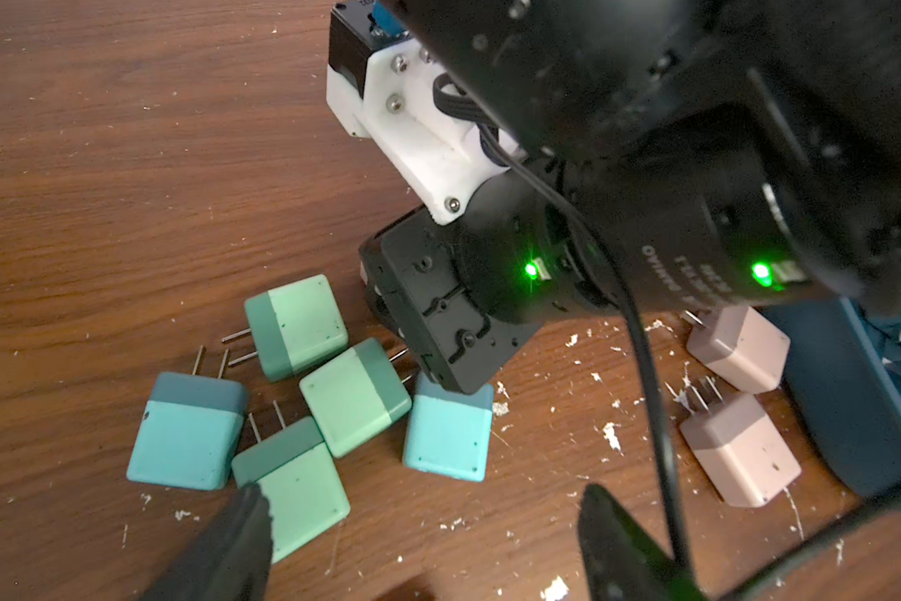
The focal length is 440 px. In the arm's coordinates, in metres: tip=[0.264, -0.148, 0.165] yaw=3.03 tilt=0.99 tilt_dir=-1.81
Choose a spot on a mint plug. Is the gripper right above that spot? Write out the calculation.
Mint plug: at (299, 485)
Spot straight below the gripper: (365, 501)
Offset right in the picture ≈ -0.032 m
Offset up in the picture ≈ 0.005 m
Picture right, in the arm's axes = (cos(yaw), sin(yaw)) = (cos(3.03), sin(3.03)) = (-0.994, 0.111)
Picture up, in the arm's axes = (-sin(yaw), cos(yaw)) = (-0.111, -0.994)
Move = offset right × picture right + offset up × picture up = -0.032 × (-0.994, 0.111) + 0.005 × (-0.111, -0.994) = (0.031, -0.009) m
Target = tip + move = (0.264, -0.148) + (0.031, -0.009) = (0.295, -0.157) m
Distance to move = √(0.031² + (-0.009)²) = 0.032 m
Lined up (within 0.02 m)? 0.032 ≥ 0.02, so no
